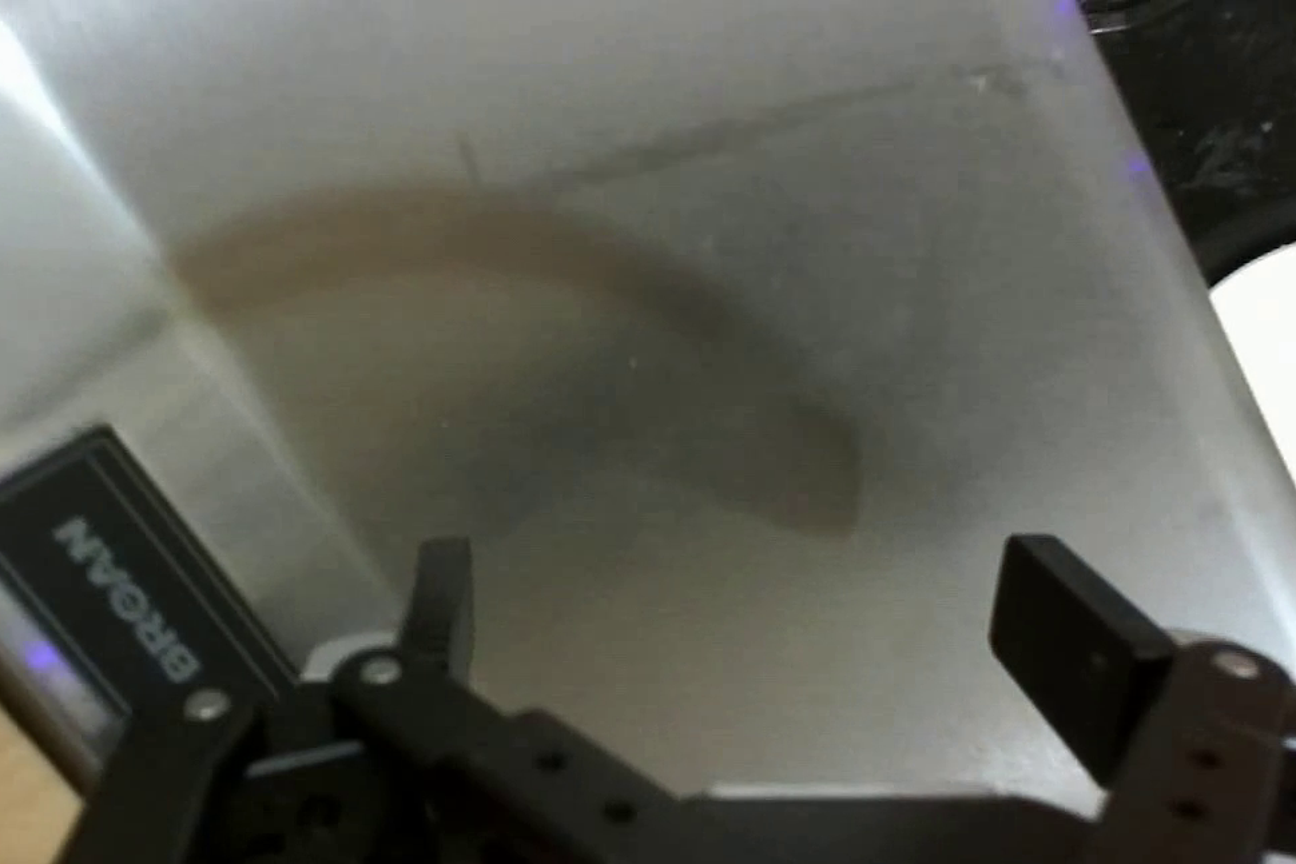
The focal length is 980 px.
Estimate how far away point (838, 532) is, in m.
0.183
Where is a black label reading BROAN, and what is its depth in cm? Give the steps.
Position in the image: (124, 568)
Opposite edges: (56, 646), (194, 539)
Span in the image = √((194 − 56)² + (646 − 539)²) = 175 px
Physical span ≈ 2.8 cm
Depth = focal length × physical span / span in the image = 980 × 2.8 / 175 = 15.7 cm
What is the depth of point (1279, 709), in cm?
10.8
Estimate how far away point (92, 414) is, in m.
0.154
